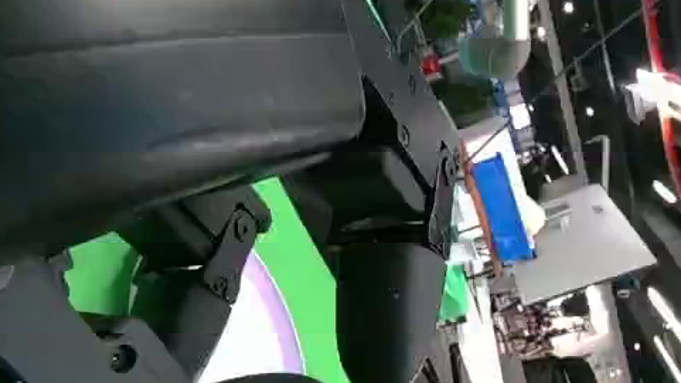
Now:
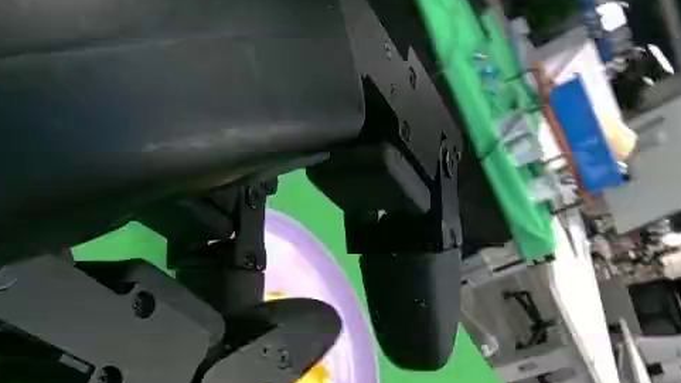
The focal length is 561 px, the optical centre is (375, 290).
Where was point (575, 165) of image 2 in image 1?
[491, 234]
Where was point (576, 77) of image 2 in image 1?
[497, 155]
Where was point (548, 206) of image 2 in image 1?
[463, 270]
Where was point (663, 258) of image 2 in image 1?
[553, 340]
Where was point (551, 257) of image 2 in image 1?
[463, 319]
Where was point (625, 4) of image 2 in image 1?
[531, 108]
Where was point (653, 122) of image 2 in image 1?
[557, 209]
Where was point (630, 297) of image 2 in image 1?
[524, 372]
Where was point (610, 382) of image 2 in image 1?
out of view
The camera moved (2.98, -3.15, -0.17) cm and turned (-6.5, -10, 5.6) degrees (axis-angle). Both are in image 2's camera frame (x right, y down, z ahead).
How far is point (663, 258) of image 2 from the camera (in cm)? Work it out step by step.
In image 1: (553, 340)
Lens distortion: small
Without the rotation = (553, 340) rotated by (6.5, 10, -5.6) degrees = (669, 254)
Shift in x = 669 − 663 = 6 px, too small to triangulate
Estimated depth ≈ 496.5 cm
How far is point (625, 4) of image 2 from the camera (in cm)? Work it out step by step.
In image 1: (531, 108)
Lens distortion: small
Without the rotation = (531, 108) rotated by (6.5, 10, -5.6) degrees = (629, -2)
Shift in y = -2 − 4 = -6 px, too small to triangulate
Estimated depth ≈ 519.3 cm
